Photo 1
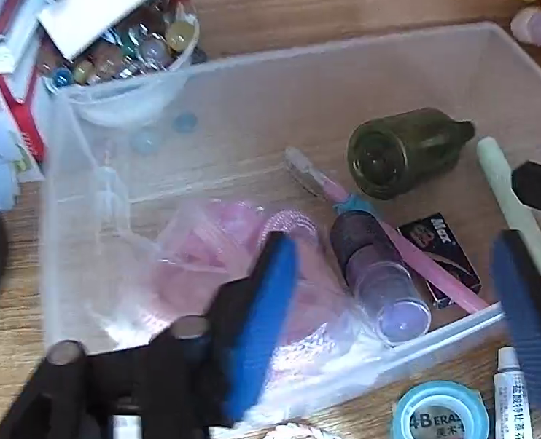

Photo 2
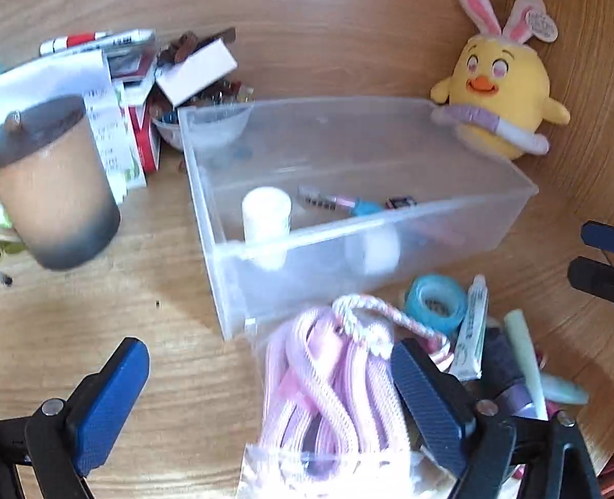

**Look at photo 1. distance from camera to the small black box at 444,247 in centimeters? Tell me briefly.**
22.0 centimetres, roughly.

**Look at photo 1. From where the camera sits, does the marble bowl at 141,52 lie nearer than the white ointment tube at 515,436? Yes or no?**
no

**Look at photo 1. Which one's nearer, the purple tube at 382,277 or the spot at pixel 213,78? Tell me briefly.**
The purple tube at 382,277 is closest.

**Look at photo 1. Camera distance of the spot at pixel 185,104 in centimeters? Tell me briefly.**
About 23.2 centimetres.

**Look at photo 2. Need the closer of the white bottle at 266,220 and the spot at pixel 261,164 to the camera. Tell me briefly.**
The white bottle at 266,220 is closer to the camera.

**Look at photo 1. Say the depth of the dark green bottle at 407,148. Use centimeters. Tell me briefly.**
21.2 centimetres or so.

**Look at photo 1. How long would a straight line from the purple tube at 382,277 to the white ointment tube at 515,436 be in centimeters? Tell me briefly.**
10.2 centimetres

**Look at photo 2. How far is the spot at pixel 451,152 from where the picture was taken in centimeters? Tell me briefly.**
Its depth is about 29.2 centimetres.

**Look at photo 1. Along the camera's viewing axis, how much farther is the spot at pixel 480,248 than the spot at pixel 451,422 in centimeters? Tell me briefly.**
The spot at pixel 480,248 is farther by 6.4 centimetres.

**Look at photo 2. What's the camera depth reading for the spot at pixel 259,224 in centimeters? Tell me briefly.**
It's 18.0 centimetres away.

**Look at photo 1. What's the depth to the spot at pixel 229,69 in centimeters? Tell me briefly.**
That's 21.4 centimetres.

